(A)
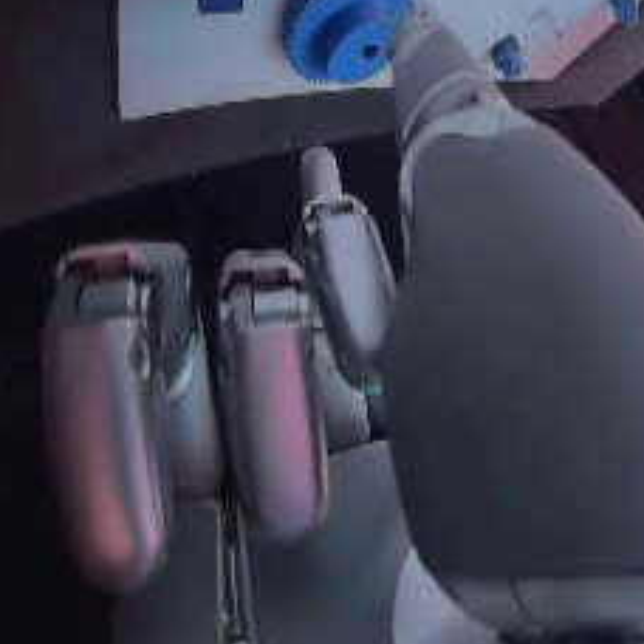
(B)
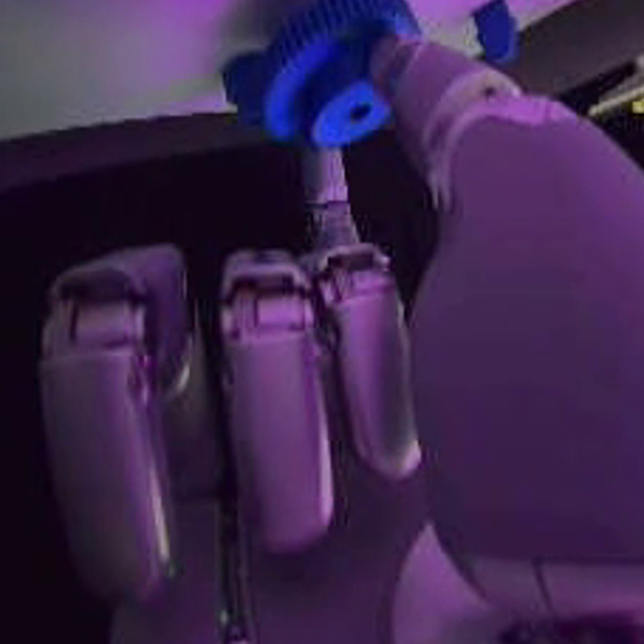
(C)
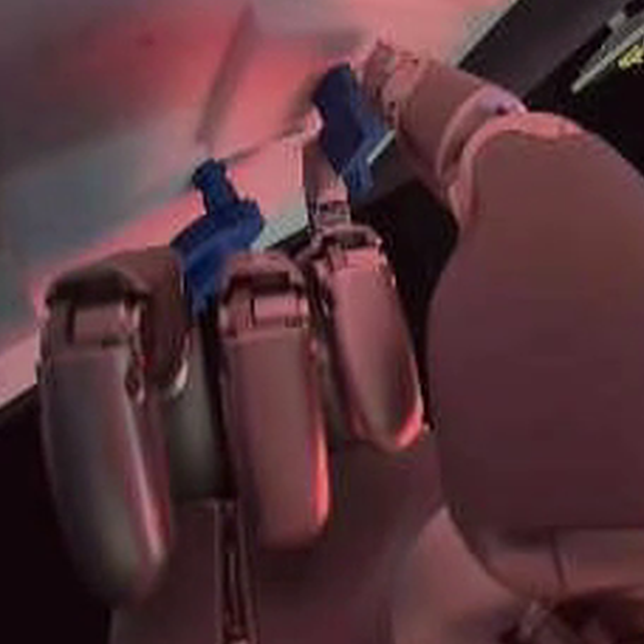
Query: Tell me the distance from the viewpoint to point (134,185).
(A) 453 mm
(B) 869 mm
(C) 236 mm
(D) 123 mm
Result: D
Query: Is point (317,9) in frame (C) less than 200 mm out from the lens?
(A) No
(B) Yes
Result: B
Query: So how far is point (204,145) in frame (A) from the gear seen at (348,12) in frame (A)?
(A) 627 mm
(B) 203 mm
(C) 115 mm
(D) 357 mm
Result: C
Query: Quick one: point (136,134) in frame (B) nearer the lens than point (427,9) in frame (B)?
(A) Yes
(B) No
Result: B
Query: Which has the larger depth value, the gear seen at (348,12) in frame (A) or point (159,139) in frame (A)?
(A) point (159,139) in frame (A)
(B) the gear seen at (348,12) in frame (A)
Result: A
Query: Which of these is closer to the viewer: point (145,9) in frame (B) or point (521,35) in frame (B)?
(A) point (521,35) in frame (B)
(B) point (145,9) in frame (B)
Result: B
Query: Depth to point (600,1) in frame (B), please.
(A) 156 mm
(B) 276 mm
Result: A
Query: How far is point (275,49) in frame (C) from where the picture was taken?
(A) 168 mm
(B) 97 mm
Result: B
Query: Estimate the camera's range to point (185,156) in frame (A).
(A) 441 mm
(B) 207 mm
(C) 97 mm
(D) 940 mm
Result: B
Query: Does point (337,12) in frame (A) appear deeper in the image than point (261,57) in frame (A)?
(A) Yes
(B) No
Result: B
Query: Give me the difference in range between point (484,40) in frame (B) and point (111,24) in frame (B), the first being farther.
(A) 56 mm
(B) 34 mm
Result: A
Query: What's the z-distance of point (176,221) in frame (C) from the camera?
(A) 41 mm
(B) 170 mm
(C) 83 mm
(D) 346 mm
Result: B
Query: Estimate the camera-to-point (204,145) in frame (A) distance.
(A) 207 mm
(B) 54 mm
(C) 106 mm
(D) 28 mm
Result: A
